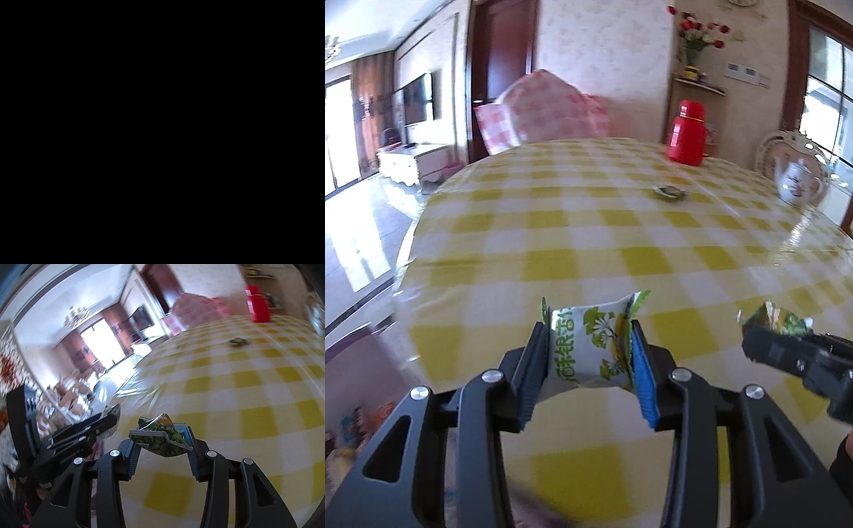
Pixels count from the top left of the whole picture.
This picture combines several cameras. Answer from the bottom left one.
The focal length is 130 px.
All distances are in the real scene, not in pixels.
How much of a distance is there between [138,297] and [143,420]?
363.7cm

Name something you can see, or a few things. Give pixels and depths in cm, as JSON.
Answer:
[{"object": "dark green snack packet", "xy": [162, 438], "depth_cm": 9.3}]

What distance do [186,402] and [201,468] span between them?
7.18 inches

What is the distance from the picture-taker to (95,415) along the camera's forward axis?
183 mm

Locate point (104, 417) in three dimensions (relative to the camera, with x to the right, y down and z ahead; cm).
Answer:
(-8.0, 2.5, 15.3)

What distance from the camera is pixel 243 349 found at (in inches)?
11.94

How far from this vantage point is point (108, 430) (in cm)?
15.2

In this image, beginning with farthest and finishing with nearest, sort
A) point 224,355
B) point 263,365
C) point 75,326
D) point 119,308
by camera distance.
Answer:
point 119,308, point 75,326, point 224,355, point 263,365

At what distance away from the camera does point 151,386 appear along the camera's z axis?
0.355 m

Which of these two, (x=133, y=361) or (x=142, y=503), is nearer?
(x=142, y=503)

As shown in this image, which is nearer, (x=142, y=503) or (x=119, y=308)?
(x=142, y=503)

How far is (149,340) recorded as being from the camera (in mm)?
3356

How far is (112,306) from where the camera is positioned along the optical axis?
369.7 cm

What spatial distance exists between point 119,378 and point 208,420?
3.503 metres

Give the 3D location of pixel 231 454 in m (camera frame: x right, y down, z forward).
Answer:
(0.086, 0.071, 0.131)

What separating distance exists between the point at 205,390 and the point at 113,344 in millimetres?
5221

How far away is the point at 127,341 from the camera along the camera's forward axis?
4656 millimetres

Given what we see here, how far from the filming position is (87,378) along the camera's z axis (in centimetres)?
356.8
